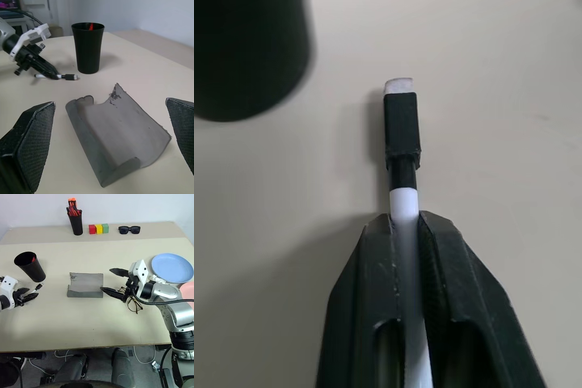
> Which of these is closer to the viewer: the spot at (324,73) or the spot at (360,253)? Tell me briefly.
The nearer one is the spot at (360,253).
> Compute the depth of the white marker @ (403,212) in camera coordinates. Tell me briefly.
The camera is 98 mm from the white marker @ (403,212).
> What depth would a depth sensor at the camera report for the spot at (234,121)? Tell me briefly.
Its depth is about 115 mm.
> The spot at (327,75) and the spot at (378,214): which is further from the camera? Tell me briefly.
I'd go with the spot at (327,75).
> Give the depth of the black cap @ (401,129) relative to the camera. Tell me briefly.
It's 106 mm away.
